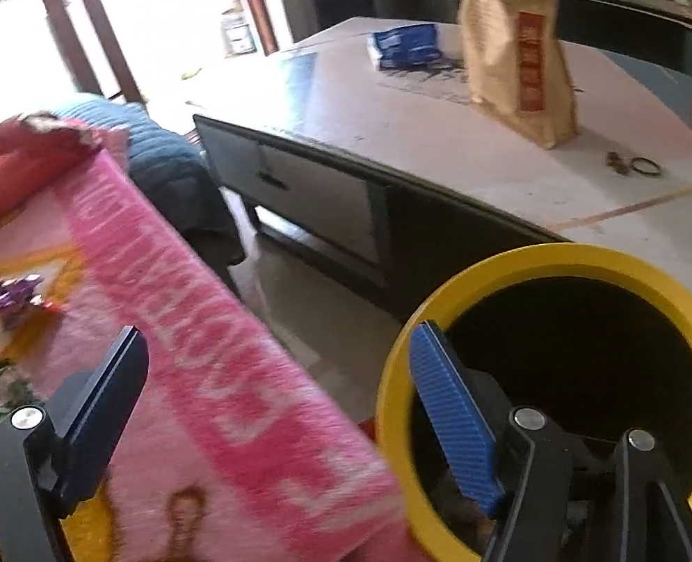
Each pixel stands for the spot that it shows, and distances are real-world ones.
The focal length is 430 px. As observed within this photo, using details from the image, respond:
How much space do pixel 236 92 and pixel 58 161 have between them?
0.566 meters

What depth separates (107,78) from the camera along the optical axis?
4.596 ft

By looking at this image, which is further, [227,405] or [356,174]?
[356,174]

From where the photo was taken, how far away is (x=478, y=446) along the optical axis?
0.080 meters

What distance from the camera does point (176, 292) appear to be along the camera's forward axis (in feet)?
0.964

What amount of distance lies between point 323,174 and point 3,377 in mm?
605

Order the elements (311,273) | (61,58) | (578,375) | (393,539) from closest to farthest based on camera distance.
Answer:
(393,539), (578,375), (311,273), (61,58)

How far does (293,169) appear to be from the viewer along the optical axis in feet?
2.639

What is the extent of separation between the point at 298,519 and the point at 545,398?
34.7cm

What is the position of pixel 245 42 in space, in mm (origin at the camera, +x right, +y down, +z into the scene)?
(-651, -1644, 2574)

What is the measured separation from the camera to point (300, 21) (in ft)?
5.124

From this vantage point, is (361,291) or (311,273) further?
(311,273)

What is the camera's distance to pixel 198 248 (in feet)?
2.497

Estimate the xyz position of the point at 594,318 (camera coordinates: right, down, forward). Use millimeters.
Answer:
(221, 39, 333)

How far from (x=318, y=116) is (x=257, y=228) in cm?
53.4

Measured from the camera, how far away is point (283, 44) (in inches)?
67.26

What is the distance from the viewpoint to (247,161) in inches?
36.54
